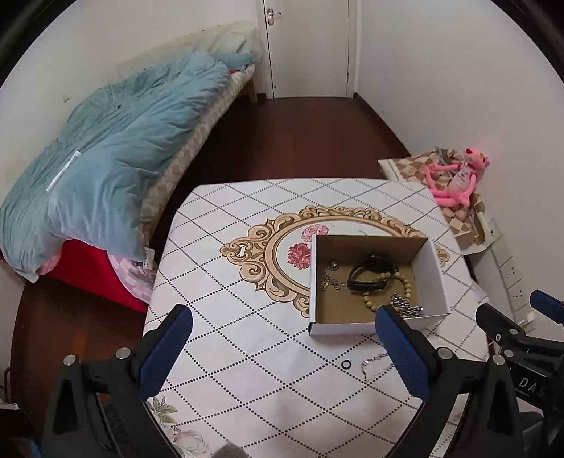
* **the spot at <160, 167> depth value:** 52 cm.
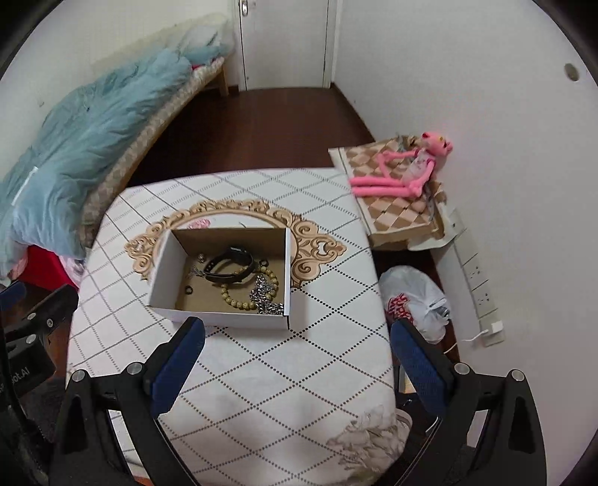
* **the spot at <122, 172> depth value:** 56 cm.
